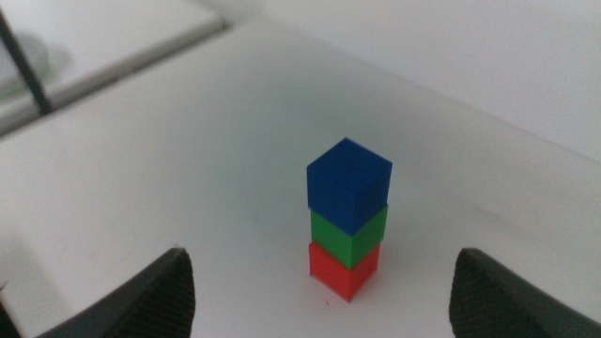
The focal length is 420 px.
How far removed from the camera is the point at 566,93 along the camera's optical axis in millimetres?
530

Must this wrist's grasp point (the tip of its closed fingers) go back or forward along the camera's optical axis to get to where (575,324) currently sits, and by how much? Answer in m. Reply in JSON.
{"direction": "back", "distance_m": 0.041}

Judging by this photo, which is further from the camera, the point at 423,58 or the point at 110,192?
the point at 423,58

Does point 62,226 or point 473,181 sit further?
point 473,181

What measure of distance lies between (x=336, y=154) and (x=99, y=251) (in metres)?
0.293

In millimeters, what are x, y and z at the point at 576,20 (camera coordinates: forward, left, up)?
(480, -319, 171)

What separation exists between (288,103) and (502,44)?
0.304m

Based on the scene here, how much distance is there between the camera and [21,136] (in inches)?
24.29

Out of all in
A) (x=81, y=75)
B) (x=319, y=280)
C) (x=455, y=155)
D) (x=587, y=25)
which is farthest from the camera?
(x=81, y=75)

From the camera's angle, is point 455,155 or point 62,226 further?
point 455,155

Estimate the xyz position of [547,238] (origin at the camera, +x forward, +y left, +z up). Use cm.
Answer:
(46.6, -27.7, -7.3)

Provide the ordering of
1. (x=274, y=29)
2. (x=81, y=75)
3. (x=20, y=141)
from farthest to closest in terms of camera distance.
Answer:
(x=274, y=29)
(x=81, y=75)
(x=20, y=141)

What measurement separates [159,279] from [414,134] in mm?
544

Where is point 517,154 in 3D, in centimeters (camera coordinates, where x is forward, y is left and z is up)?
(56.3, -29.5, 2.2)

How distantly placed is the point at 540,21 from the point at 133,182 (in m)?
0.536

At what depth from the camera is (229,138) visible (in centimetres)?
60.0

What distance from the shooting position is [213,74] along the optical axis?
723mm

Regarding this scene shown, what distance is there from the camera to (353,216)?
0.335 meters

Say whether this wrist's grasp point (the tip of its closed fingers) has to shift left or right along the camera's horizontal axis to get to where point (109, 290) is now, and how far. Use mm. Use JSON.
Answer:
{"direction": "left", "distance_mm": 195}

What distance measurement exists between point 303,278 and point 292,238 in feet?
0.174

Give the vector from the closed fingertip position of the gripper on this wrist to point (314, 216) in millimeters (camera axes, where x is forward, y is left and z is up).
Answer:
(258, -10, -8)

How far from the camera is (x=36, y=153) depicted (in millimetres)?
590

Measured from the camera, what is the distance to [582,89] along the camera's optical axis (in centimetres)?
51.4

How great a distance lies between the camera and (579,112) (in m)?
0.530

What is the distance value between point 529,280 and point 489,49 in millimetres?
310

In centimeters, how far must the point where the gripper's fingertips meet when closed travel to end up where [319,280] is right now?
32.1

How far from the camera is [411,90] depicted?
2.207 ft
